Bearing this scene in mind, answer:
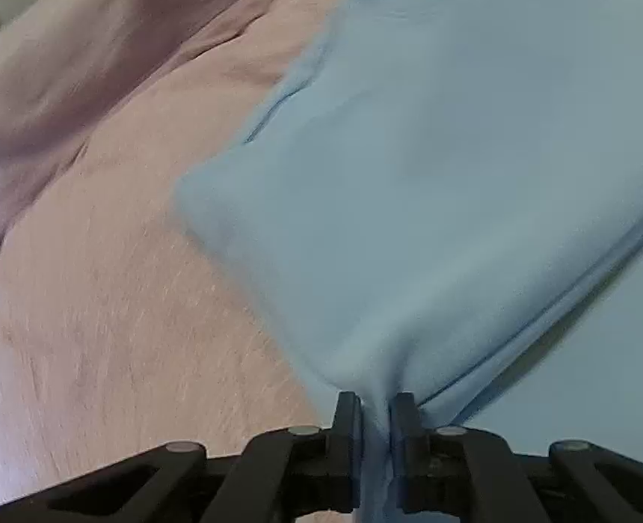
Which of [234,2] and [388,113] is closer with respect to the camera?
[388,113]

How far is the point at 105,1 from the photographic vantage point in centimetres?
41.5

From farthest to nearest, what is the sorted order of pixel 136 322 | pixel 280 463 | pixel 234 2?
1. pixel 234 2
2. pixel 136 322
3. pixel 280 463

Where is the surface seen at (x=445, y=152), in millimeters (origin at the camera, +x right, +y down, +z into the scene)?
(50, -45, 222)

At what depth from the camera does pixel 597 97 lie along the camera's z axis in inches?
7.88

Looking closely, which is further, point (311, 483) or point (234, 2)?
point (234, 2)

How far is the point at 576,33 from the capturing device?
0.222 meters

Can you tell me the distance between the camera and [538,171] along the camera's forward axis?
0.196 metres

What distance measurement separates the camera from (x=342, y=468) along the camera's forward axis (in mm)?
96

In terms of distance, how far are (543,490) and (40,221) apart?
1.304 ft

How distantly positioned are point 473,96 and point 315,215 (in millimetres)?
87

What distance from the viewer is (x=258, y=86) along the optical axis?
332 mm

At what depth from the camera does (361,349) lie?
183 mm

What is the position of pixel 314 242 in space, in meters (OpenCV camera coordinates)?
(-0.003, -0.008, 0.224)

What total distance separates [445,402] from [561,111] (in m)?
0.125

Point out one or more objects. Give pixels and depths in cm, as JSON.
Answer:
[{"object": "light blue sweatshirt", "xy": [534, 152], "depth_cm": 20.2}, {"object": "pink bed cover", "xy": [100, 316], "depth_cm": 27.8}, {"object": "mauve blanket", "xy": [100, 40], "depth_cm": 41.8}]

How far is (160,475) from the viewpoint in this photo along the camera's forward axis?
0.084 m

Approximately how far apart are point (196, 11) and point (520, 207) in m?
0.354
